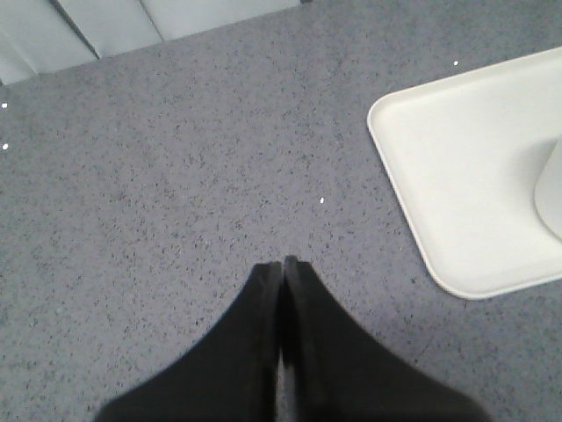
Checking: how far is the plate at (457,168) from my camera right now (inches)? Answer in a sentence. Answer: The plate at (457,168) sits 15.7 inches from the camera.
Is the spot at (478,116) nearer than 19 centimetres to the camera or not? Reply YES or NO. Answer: NO
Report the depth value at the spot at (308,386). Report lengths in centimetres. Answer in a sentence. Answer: The estimated depth of the spot at (308,386) from the camera is 6.7 centimetres.
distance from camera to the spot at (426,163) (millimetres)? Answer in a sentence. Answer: The z-distance from the camera to the spot at (426,163) is 406 millimetres.
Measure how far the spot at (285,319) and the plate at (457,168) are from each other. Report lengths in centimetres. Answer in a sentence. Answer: Measured in 3D, the distance from the spot at (285,319) to the plate at (457,168) is 33.7 centimetres.
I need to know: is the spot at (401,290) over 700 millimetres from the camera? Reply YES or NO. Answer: NO
